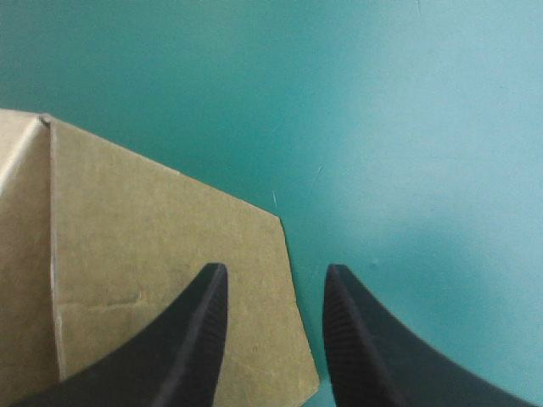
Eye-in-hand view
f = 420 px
| measured depth of the surface at (512,359) (mm) | 220 |
| measured depth of the surface at (480,217) (mm) | 232 |
| the surface at (428,38) minus the surface at (349,389) depth (mm) | 160 |
| lens-to-surface at (258,92) distance (mm) | 290 |
| Distance (the surface at (349,389), the surface at (258,92)) (mm) | 227 |
| the surface at (403,117) camera depth (mm) | 252 |
